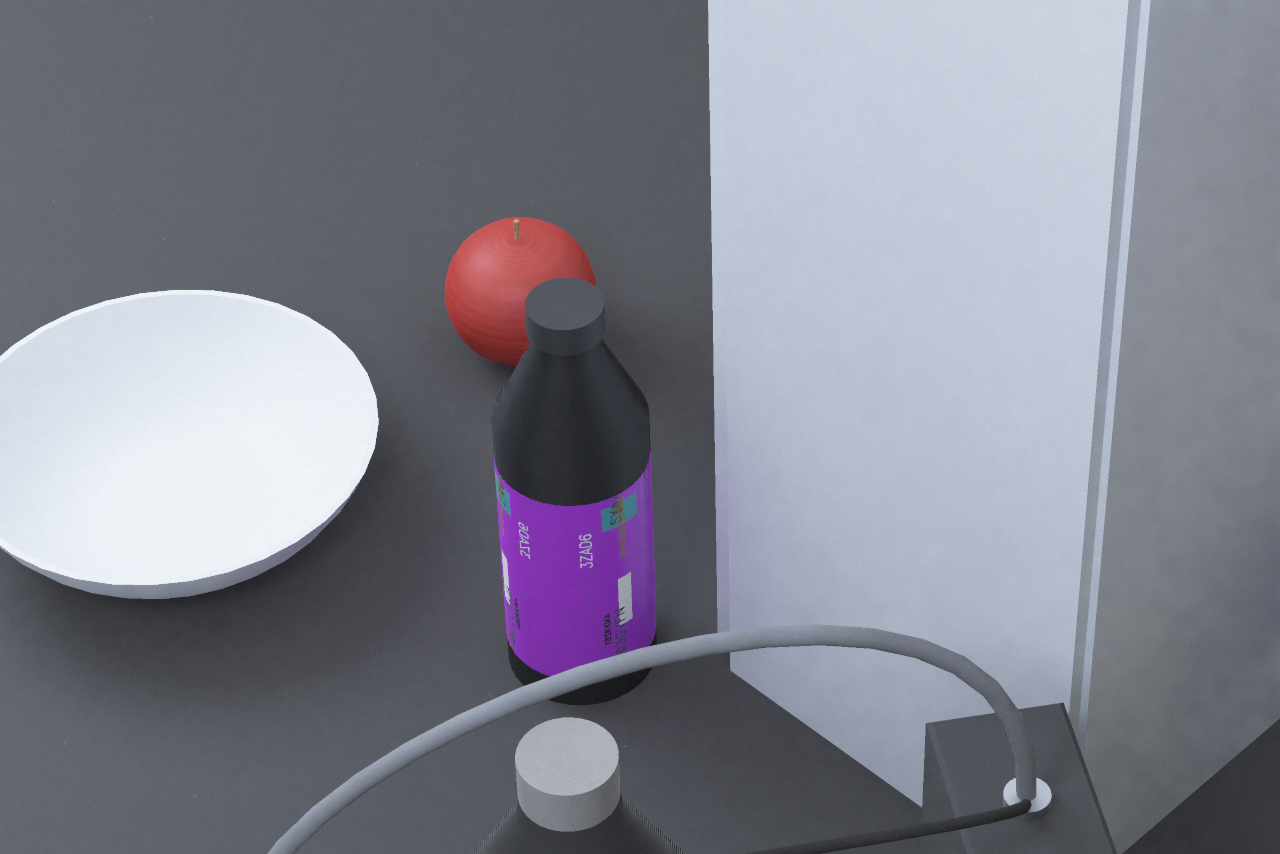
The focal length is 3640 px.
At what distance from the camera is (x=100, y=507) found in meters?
1.570

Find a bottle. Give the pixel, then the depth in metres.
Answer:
(574, 497), 1.403 metres

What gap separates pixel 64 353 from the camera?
159.7 cm

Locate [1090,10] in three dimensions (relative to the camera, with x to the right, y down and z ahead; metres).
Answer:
(0.139, -0.128, 1.123)

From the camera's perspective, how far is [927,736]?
51.17 inches

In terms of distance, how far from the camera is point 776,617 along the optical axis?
1.448 meters

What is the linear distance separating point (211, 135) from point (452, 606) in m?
0.343

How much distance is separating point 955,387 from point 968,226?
0.247ft

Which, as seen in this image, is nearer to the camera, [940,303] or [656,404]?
[940,303]

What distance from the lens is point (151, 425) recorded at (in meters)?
1.605

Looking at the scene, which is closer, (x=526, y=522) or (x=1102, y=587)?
(x=1102, y=587)

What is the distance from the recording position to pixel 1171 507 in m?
1.299

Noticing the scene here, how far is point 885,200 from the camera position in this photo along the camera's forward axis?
1.252 metres

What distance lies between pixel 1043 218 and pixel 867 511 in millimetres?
200

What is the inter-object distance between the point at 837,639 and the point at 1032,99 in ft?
0.616

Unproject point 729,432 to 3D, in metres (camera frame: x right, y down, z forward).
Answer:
(0.034, 0.002, 1.403)

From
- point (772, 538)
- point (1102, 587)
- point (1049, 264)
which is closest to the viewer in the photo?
point (1049, 264)

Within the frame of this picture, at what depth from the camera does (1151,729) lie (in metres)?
1.383
